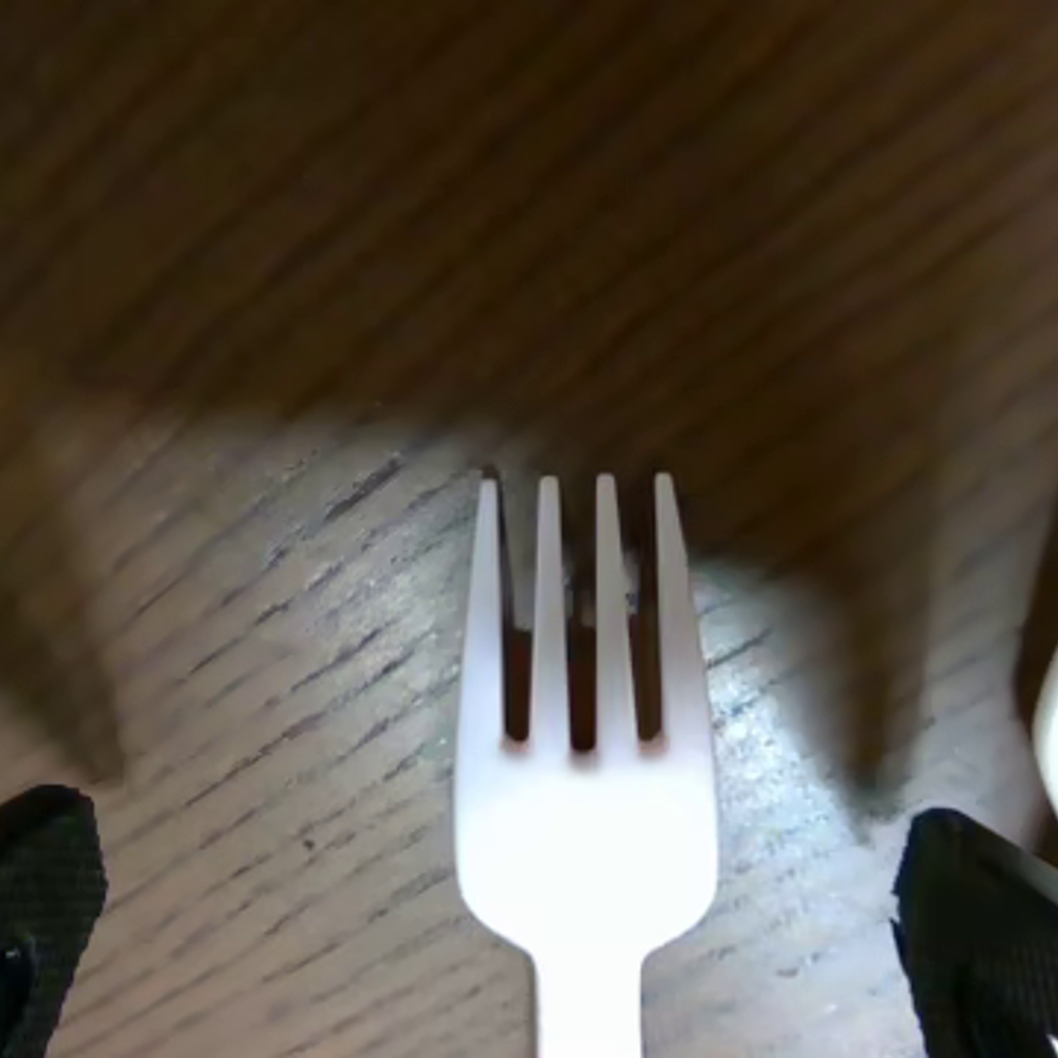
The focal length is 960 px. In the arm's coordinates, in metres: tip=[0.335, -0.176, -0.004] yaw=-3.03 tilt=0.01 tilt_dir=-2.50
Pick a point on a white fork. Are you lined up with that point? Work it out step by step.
White fork: at (586, 839)
Where the gripper would land: (488, 875)
Offset right in the image ≈ 0.009 m
Offset up in the image ≈ 0.007 m
Image right, in the arm's axes = (cos(yaw), sin(yaw)) = (cos(-3.03), sin(-3.03)) = (-0.994, -0.111)
Image up, in the arm's axes = (-sin(yaw), cos(yaw)) = (0.111, -0.994)
Move = offset right * image right + offset up * image up = 0.009 * (-0.994, -0.111) + 0.007 * (0.111, -0.994) = (-0.008, -0.008) m
Goal = tip + move = (0.335, -0.176) + (-0.008, -0.008) = (0.327, -0.184) m
Length of the move = sqrt((-0.008)^2 + (-0.008)^2) = 0.011 m
Lined up (within 0.02 m)? 0.011 < 0.02, so yes
